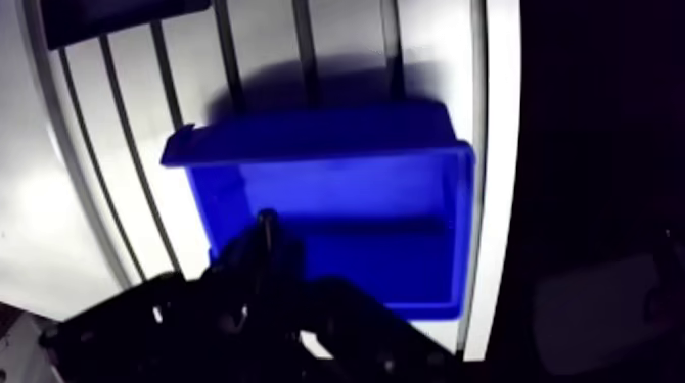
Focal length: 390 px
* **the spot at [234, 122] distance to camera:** 23.0cm
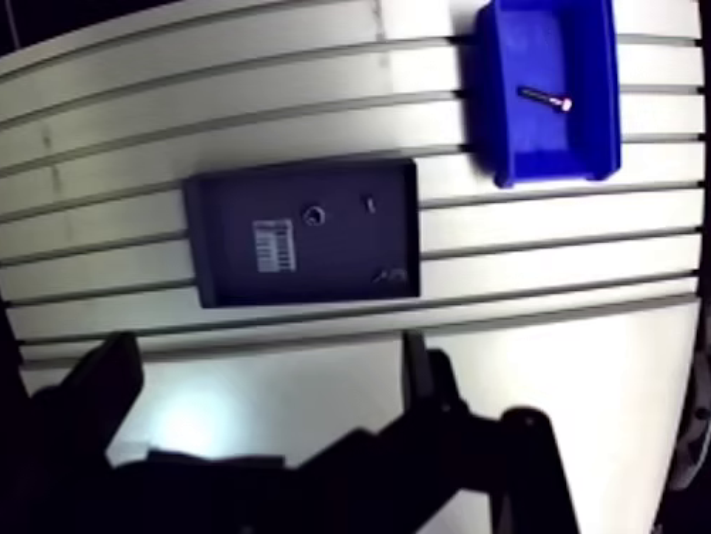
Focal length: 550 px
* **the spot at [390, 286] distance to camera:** 52.0cm
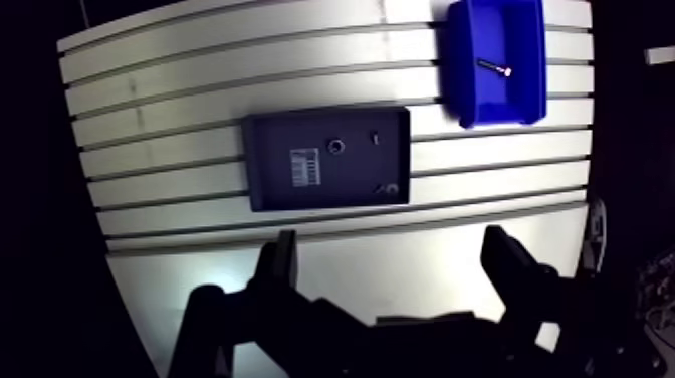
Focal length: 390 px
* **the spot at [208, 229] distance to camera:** 55.4cm
